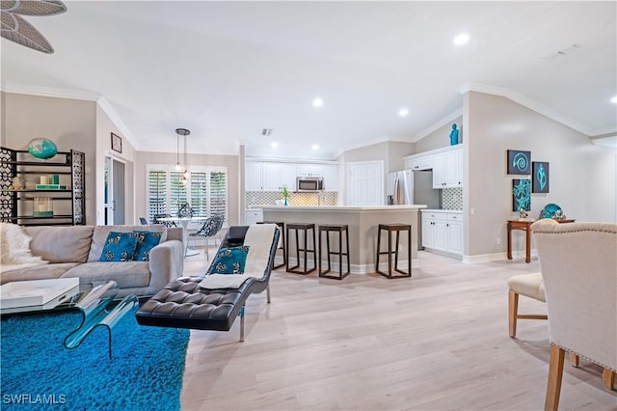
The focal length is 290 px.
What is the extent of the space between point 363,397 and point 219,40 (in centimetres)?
413

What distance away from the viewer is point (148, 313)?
206 centimetres

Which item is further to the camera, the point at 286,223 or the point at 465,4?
the point at 286,223

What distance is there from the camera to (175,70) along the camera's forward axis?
4.32 m

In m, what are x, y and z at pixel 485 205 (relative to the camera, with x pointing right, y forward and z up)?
(3.32, 5.41, -0.01)

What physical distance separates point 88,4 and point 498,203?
6.82 m

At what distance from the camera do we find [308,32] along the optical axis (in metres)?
3.62

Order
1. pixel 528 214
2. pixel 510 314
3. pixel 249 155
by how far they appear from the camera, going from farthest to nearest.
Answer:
pixel 249 155 > pixel 528 214 > pixel 510 314

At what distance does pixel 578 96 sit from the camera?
545 cm

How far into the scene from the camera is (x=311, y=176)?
8359mm

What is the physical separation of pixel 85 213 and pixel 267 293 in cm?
365

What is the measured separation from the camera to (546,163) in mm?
5930

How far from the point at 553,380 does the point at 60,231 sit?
4.79 meters

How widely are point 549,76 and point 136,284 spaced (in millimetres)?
6981

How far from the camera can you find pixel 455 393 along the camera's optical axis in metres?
1.76

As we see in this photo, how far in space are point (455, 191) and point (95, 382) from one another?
660 centimetres

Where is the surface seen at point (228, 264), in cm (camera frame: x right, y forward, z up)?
(-87, 310, -64)

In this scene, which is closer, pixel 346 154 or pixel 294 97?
pixel 294 97

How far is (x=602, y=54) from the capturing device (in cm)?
434

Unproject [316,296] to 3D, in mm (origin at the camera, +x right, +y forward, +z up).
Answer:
(100, 3512, -1112)

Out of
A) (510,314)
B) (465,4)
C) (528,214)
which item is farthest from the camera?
(528,214)

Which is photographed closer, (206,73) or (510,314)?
(510,314)

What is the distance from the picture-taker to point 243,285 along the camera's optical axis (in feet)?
8.32
